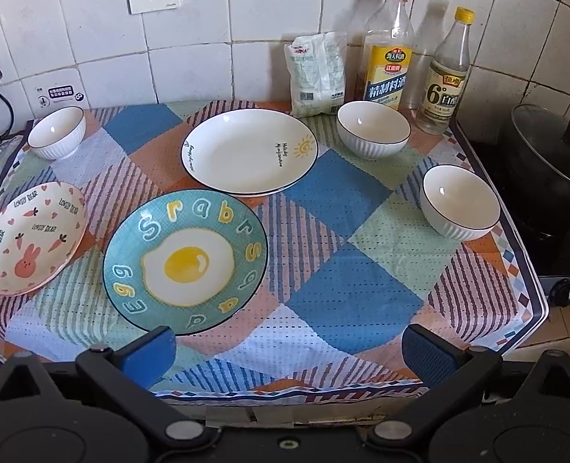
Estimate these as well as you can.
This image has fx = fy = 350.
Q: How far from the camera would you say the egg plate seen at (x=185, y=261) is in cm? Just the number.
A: 41.3
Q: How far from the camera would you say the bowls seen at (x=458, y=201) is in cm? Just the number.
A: 46.0
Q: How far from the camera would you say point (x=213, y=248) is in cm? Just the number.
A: 42.6
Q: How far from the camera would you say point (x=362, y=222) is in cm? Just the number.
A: 46.7
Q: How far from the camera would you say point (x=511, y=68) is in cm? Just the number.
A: 55.0
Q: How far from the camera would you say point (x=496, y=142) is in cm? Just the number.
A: 69.6
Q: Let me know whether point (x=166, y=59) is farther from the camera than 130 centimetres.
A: no
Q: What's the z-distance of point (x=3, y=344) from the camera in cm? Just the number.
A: 39.0
